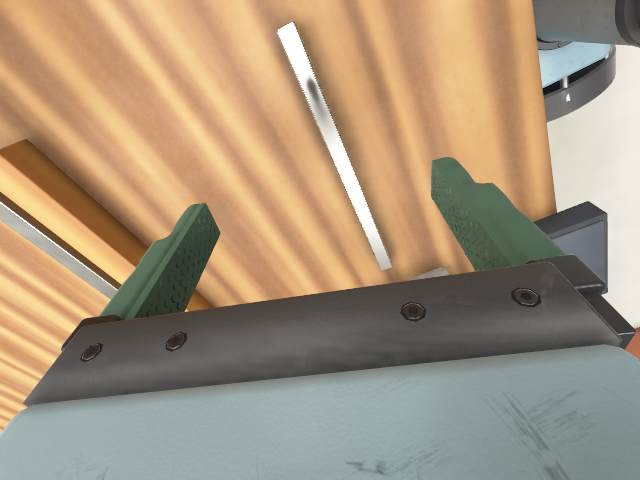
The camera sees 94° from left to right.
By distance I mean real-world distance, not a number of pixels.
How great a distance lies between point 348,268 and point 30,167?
0.336 metres

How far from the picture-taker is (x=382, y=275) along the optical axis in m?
0.388

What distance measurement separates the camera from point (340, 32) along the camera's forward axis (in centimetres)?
23.7

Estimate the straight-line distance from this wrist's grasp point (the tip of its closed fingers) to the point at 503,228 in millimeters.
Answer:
85

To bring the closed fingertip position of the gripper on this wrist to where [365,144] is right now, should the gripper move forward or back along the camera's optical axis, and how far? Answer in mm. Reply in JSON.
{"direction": "forward", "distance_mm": 138}

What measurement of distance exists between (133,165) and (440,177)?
0.298 meters

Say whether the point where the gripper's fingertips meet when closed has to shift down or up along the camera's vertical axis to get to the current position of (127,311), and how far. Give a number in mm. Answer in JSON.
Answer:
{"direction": "down", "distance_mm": 43}

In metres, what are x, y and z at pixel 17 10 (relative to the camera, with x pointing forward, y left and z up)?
(0.229, 0.231, 0.175)

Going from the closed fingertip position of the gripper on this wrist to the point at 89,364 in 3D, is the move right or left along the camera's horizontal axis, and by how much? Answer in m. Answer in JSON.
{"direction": "left", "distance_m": 0.049}

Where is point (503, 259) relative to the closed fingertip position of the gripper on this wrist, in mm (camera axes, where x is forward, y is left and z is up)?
(-67, -52, -26)

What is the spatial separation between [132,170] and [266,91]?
16.1cm

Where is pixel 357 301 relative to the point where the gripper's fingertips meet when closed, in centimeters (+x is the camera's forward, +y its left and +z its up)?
(-8.8, -0.9, -3.3)

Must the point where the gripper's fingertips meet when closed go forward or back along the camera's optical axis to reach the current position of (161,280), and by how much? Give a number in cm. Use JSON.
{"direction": "back", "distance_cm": 4.2}

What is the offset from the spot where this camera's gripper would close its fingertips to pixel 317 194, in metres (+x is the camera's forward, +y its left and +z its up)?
(0.169, 0.001, 0.028)

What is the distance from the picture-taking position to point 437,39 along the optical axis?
24.0 centimetres

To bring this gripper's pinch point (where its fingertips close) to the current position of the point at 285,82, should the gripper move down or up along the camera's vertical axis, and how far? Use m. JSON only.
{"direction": "up", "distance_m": 0.115}

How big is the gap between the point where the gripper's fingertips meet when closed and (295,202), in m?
0.178

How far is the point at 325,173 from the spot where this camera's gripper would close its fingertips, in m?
0.162

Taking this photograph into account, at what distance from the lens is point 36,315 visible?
1.421 feet

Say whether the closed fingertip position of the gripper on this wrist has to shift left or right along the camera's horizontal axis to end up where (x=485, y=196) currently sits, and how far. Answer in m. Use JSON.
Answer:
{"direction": "right", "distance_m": 0.059}
